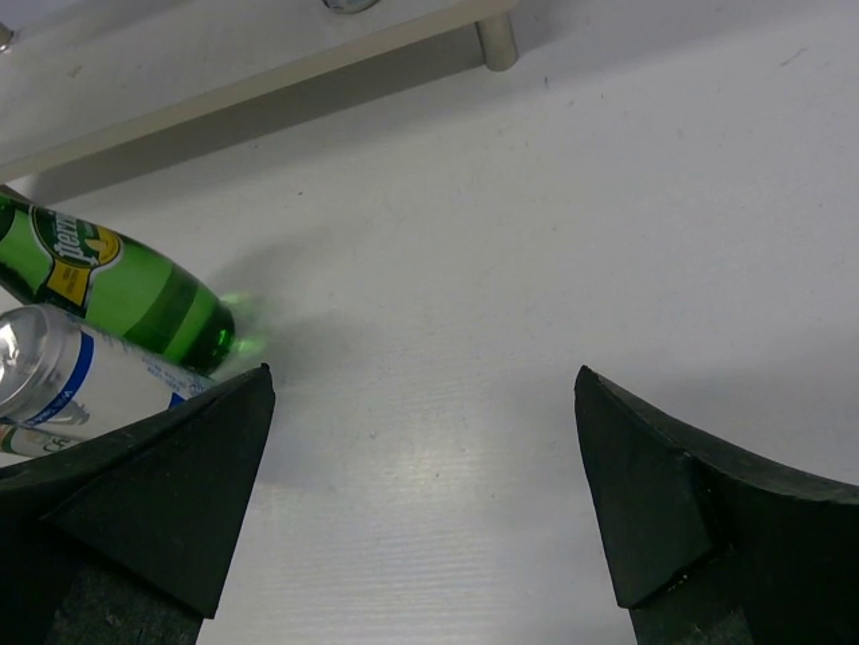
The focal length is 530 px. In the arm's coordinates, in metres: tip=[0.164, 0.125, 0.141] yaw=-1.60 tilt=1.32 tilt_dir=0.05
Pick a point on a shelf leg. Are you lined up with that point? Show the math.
Shelf leg: at (493, 30)
Where the gripper would land if lowered vertically: (516, 465)
Error right in the picture ≈ 0.007 m (measured parallel to the ground, though from here the point appears left of the landing spot)
Error up in the picture ≈ 0.286 m
Picture right, in the arm's axes = (cos(yaw), sin(yaw)) = (cos(-1.60), sin(-1.60)) = (-0.029, -1.000)
Picture up, in the arm's axes = (-sin(yaw), cos(yaw)) = (1.000, -0.029)
Move = error right * picture right + error up * picture up = 0.007 * (-0.029, -1.000) + 0.286 * (1.000, -0.029) = (0.286, -0.015) m
Target = tip + move = (0.164, 0.125) + (0.286, -0.015) = (0.450, 0.110) m
Length of the move = sqrt(0.286^2 + (-0.015)^2) = 0.286 m
Lined up (within 0.02 m)? 0.286 >= 0.02, so no
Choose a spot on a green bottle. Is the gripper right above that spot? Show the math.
Green bottle: at (70, 262)
Where the gripper would land if lowered vertically: (516, 465)
Error right in the picture ≈ -0.192 m
Error up in the picture ≈ 0.086 m
Picture right, in the arm's axes = (cos(yaw), sin(yaw)) = (cos(-1.60), sin(-1.60)) = (-0.029, -1.000)
Picture up, in the arm's axes = (-sin(yaw), cos(yaw)) = (1.000, -0.029)
Move = error right * picture right + error up * picture up = -0.192 * (-0.029, -1.000) + 0.086 * (1.000, -0.029) = (0.092, 0.190) m
Target = tip + move = (0.164, 0.125) + (0.092, 0.190) = (0.256, 0.315) m
Length of the move = sqrt(0.092^2 + 0.190^2) = 0.211 m
Lined up (within 0.02 m)? 0.211 >= 0.02, so no
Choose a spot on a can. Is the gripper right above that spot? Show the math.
Can: at (75, 383)
Where the gripper would land if lowered vertically: (516, 465)
Error right in the picture ≈ -0.163 m
Error up in the picture ≈ 0.022 m
Picture right, in the arm's axes = (cos(yaw), sin(yaw)) = (cos(-1.60), sin(-1.60)) = (-0.029, -1.000)
Picture up, in the arm's axes = (-sin(yaw), cos(yaw)) = (1.000, -0.029)
Move = error right * picture right + error up * picture up = -0.163 * (-0.029, -1.000) + 0.022 * (1.000, -0.029) = (0.027, 0.162) m
Target = tip + move = (0.164, 0.125) + (0.027, 0.162) = (0.191, 0.287) m
Length of the move = sqrt(0.027^2 + 0.162^2) = 0.164 m
Lined up (within 0.02 m)? 0.164 >= 0.02, so no
